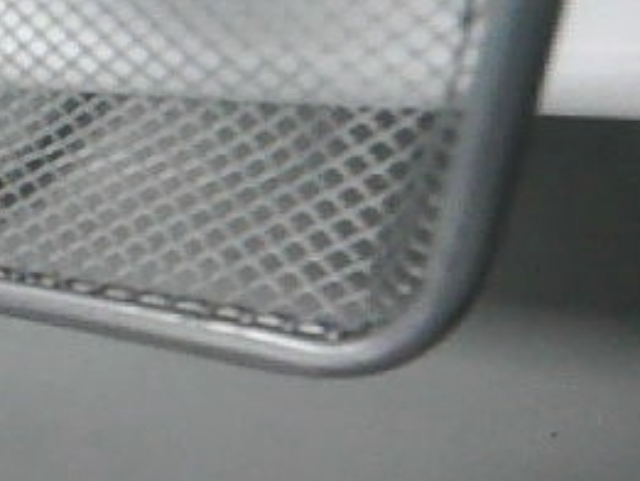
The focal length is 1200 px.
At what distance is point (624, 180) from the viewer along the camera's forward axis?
101.3cm

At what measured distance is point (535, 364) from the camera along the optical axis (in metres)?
1.039

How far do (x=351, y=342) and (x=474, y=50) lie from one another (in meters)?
0.038

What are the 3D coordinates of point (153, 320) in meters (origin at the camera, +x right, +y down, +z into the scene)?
(-0.022, 0.010, 0.155)

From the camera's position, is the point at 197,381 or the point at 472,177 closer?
the point at 472,177

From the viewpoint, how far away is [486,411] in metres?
1.057

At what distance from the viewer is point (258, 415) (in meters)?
1.163

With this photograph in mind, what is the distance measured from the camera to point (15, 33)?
0.303 m

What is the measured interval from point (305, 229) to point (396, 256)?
0.030 meters

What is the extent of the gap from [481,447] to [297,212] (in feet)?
2.939

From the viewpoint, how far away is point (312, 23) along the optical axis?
0.266m

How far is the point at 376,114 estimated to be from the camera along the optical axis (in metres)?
0.265

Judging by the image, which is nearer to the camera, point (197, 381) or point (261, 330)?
point (261, 330)

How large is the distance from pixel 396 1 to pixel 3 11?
0.352ft

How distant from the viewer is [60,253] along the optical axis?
7.12 inches

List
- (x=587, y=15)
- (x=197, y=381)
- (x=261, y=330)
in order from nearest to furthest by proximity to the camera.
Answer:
1. (x=261, y=330)
2. (x=587, y=15)
3. (x=197, y=381)

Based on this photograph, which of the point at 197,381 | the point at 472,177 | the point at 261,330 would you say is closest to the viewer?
the point at 472,177

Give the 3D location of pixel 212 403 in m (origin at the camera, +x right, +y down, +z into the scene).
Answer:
(-0.107, 0.162, 1.188)

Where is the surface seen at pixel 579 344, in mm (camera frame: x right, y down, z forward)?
(215, 87, 1023)

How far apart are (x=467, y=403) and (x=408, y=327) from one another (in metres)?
0.943

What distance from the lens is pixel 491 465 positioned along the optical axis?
3.443 ft

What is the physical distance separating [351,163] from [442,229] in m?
0.113

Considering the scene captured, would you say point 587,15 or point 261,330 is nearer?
point 261,330
